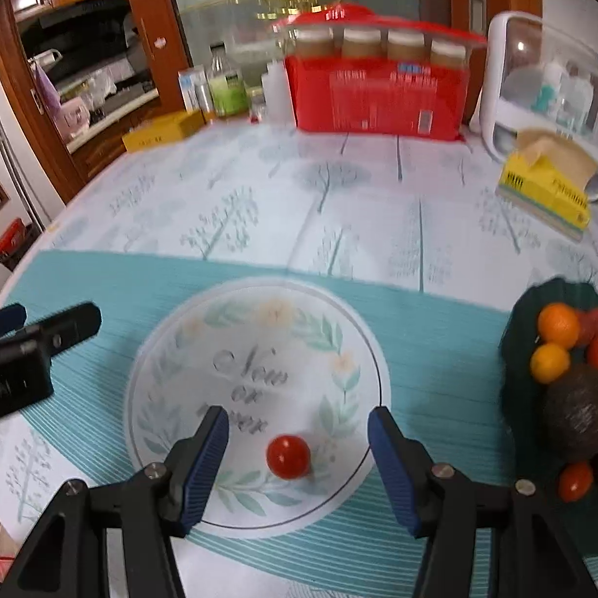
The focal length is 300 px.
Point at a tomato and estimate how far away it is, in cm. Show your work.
Location: (287, 450)
Endpoints: (266, 457), (310, 457)
Span in the image = 310 − 266 = 44 px
True span ≈ 2.5 cm
Depth = focal length × true span ÷ span in the image = 300 × 2.5 ÷ 44 = 17.0 cm
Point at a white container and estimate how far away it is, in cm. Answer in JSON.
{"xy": [501, 115], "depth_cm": 27.7}
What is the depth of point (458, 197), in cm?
30.2
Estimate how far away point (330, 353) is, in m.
0.22
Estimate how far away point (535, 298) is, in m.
0.19
